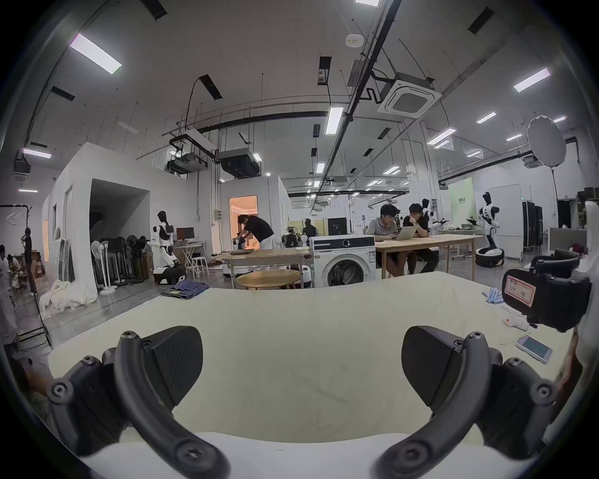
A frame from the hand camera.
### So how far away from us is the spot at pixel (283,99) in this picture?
456.6 centimeters

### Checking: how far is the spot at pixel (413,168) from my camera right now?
566.3 centimeters

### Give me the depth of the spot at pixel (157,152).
471.4 centimeters

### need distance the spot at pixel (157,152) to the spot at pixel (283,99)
493.7 centimeters

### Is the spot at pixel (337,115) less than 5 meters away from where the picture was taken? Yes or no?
yes

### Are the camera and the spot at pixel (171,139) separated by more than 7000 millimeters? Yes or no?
no

